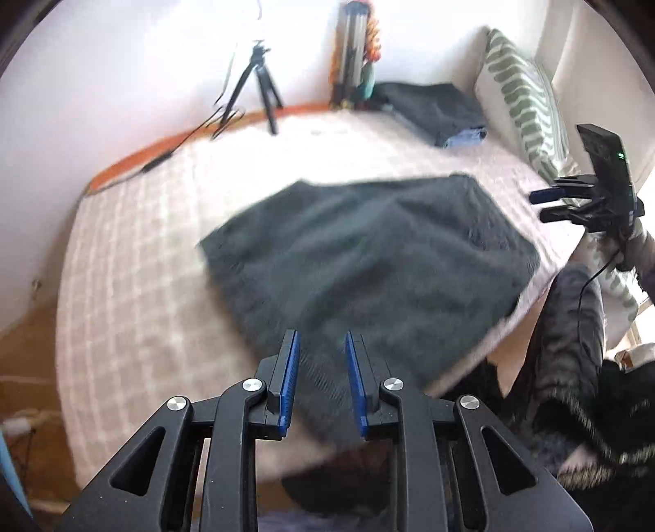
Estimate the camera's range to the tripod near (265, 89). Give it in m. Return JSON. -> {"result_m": 0.382}
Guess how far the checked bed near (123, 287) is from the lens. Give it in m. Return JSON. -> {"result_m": 0.247}
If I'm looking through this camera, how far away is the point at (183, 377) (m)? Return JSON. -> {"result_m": 0.203}
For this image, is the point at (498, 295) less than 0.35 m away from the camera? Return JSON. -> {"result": true}
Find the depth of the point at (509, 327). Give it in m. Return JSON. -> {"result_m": 0.254}
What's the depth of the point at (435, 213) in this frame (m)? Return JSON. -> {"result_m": 0.308}
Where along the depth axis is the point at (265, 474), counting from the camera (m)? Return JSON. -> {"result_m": 0.164}
